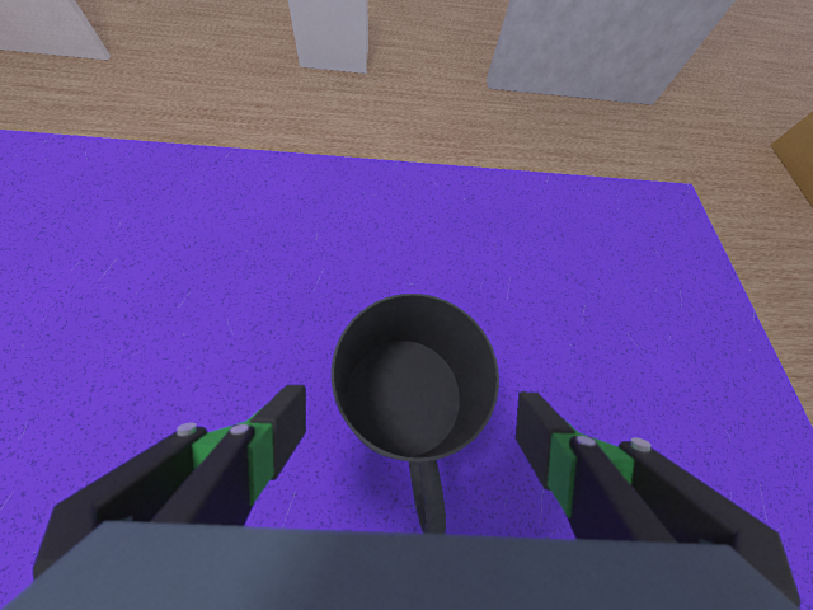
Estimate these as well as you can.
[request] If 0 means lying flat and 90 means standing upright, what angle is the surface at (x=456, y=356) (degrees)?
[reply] 89
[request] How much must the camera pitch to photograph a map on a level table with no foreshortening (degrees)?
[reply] 26
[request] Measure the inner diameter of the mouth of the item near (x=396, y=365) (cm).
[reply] 8.5
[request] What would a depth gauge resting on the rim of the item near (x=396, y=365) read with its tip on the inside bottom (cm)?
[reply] 7.8
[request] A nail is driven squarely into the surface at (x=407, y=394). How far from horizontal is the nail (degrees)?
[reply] 90
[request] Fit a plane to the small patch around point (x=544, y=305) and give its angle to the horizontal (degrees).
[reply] 0
